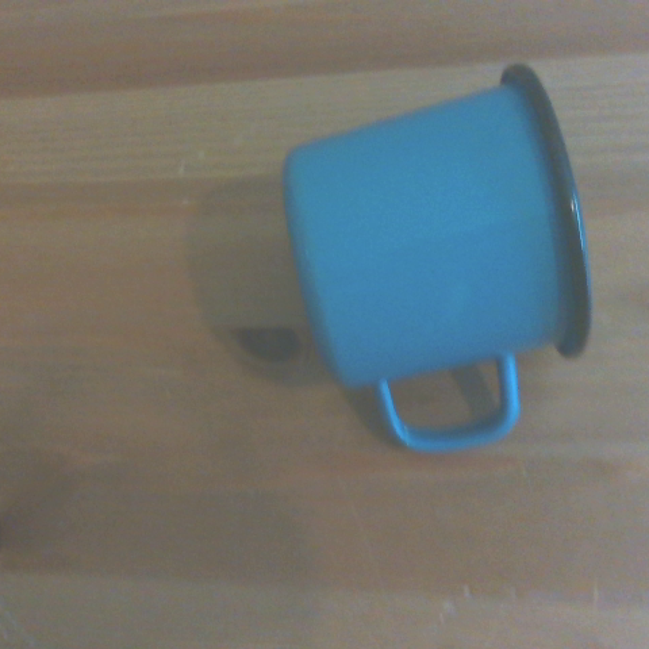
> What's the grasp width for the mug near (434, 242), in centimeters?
Around 8.0 centimeters.
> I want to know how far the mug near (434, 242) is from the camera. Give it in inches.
Around 9.2 inches.
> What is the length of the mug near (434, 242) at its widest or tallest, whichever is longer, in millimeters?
Around 117 millimeters.
